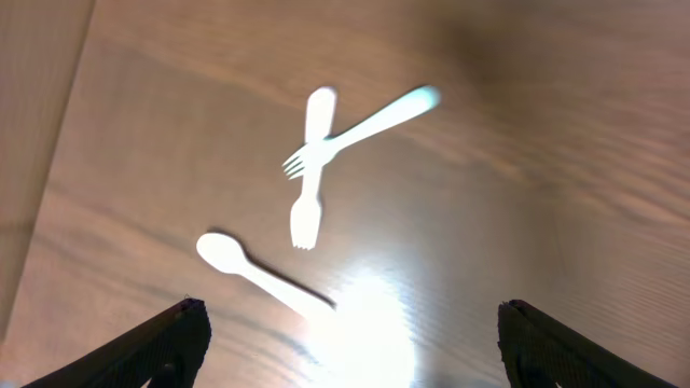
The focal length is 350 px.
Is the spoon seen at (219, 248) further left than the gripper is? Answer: Yep
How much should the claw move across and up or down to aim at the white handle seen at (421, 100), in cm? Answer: 6.8 centimetres to the right, 0.8 centimetres up
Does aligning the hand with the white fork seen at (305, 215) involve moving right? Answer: Nope
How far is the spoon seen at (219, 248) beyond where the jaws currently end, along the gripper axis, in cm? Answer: 23.9 centimetres
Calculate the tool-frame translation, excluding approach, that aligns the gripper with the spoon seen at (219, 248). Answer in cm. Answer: 13.7 centimetres to the left, 14.4 centimetres down
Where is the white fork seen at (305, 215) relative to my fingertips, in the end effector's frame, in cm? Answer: 4.1 centimetres to the left, 9.9 centimetres down, 23.3 centimetres forward
